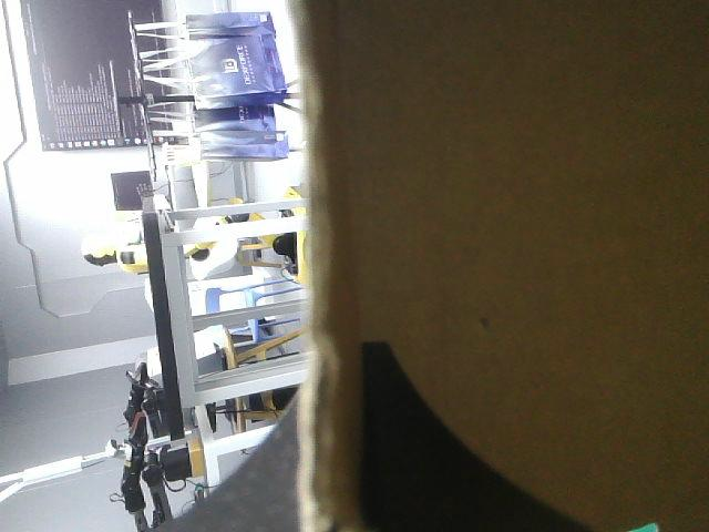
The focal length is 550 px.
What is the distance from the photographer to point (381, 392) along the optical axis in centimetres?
9.3

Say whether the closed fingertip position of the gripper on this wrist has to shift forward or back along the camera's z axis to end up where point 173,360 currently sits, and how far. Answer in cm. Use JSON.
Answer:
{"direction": "forward", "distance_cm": 169.7}

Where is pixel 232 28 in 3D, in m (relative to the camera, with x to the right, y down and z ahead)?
(-0.471, -0.844, 2.204)

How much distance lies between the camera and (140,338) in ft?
17.325

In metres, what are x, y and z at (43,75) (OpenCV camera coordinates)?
(-2.467, -1.317, 4.462)

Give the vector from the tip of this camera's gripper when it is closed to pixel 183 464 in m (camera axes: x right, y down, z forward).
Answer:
(-0.591, 0.769, 1.837)

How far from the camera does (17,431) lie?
448.5 centimetres

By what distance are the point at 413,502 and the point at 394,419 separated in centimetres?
2.1

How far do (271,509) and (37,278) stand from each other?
5629mm

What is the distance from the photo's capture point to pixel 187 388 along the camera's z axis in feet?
6.257

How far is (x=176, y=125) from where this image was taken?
97.15 inches

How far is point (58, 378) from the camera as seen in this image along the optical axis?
5197 mm

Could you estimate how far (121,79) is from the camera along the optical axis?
454.3cm

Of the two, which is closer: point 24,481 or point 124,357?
point 24,481

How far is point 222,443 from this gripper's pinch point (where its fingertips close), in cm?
204.1

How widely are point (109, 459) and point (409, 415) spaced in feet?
7.587

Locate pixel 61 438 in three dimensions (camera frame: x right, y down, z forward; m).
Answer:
(-2.263, 1.566, 4.346)

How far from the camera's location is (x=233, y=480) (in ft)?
0.232

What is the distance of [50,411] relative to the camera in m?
4.677

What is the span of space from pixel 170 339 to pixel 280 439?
1.835m

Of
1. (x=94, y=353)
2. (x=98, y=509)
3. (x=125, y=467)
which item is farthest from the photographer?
(x=94, y=353)

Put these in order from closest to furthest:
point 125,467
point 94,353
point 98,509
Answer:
point 125,467 < point 98,509 < point 94,353

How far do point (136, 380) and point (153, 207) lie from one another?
887 mm

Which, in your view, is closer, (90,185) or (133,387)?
(133,387)

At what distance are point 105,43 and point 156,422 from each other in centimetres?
343.7

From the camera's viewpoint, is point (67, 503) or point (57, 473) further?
point (67, 503)

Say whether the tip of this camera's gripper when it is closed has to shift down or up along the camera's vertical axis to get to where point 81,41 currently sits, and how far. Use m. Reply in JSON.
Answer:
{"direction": "up", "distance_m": 1.615}
